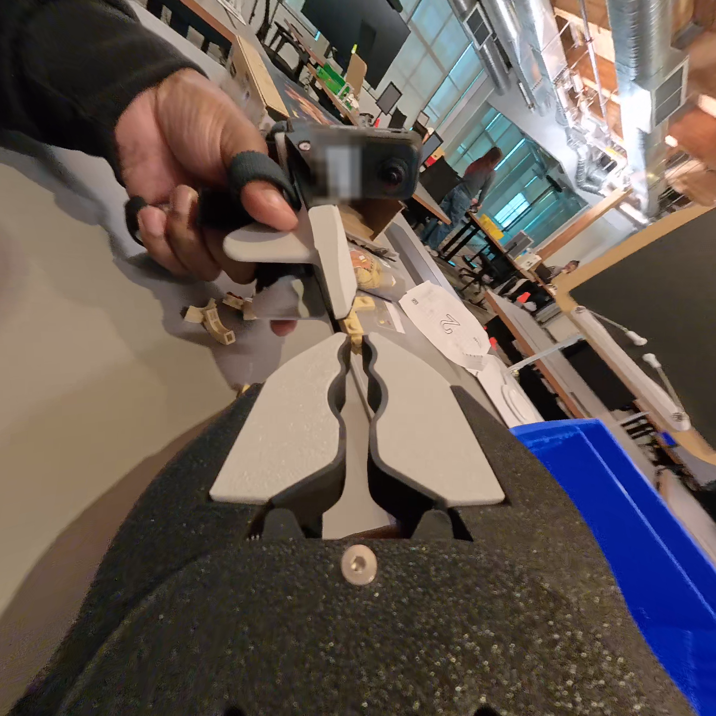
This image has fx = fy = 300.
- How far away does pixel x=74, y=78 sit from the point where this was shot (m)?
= 0.159
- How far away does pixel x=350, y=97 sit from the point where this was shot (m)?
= 3.096
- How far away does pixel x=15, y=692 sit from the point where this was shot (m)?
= 0.090
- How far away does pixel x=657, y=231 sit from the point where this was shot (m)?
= 0.468
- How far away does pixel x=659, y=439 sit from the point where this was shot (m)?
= 2.882
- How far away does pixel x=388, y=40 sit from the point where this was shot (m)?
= 4.376
